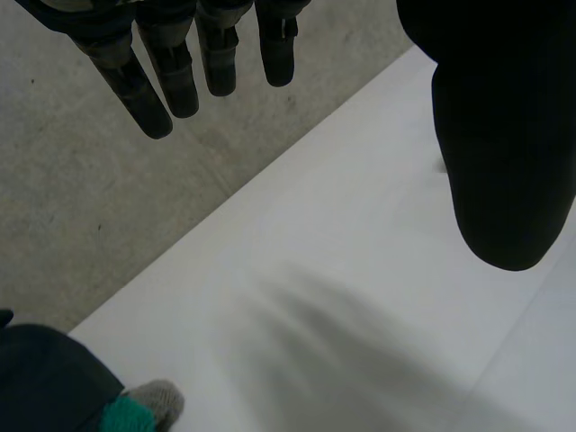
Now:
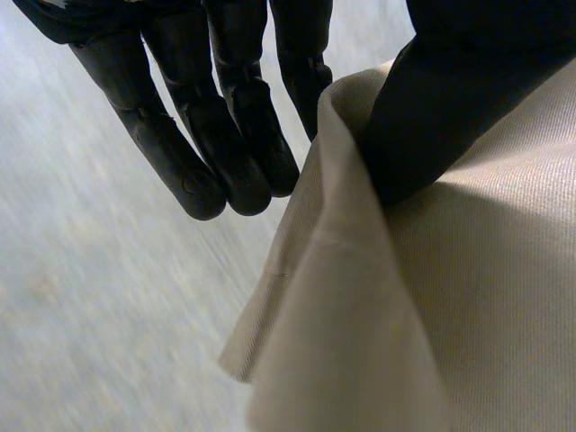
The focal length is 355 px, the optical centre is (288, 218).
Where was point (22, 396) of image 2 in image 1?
out of view
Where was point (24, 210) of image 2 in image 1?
out of view
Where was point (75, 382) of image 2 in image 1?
out of view
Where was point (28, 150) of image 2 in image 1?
out of view
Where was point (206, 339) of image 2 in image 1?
[118, 148]
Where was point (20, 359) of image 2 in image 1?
out of view
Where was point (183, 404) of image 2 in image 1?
[97, 213]
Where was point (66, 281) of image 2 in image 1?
out of view
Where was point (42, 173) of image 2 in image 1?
out of view
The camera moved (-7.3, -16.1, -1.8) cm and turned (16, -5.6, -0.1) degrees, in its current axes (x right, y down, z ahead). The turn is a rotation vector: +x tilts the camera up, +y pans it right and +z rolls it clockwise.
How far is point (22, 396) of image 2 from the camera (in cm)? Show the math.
Same point in image 1: out of view, so can't triangulate
Estimated depth: about 49.9 cm
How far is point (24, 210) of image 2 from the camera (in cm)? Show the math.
Same point in image 1: out of view, so can't triangulate
Estimated depth: about 51.1 cm
